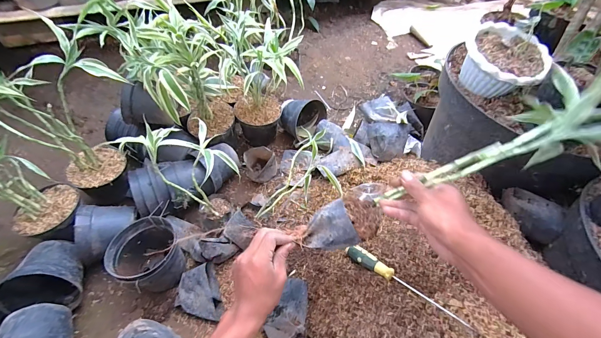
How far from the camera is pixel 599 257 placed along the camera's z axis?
1.295ft

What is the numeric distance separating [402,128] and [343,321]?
462 millimetres

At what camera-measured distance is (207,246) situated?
579 millimetres

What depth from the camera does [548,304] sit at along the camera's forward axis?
248mm

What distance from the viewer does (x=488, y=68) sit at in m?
0.49

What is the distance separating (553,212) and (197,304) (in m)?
0.70

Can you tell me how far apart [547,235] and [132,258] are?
0.82 meters

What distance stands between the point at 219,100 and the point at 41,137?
411 mm

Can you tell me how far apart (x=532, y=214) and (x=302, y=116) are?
62.6 centimetres

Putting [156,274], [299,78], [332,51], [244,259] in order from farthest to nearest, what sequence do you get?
1. [332,51]
2. [299,78]
3. [156,274]
4. [244,259]

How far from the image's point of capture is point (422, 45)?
4.082 ft

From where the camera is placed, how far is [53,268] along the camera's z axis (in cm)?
53.1

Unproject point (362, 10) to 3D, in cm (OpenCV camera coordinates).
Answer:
(32.2, -82.5, 148.9)

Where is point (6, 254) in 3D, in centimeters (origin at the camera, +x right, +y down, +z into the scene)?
(-67.7, 19.7, 65.9)

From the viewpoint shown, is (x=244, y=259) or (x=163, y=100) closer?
(x=244, y=259)

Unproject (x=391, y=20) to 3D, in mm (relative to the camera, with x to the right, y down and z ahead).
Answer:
(436, -711, 1365)

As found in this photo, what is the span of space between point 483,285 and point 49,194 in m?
0.83

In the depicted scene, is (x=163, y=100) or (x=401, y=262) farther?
(x=163, y=100)

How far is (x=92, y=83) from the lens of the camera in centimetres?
100.1

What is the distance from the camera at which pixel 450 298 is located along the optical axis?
47.8 centimetres

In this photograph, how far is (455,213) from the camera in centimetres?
33.4

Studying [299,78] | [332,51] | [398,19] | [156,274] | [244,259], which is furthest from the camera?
[398,19]

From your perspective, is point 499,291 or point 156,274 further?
point 156,274
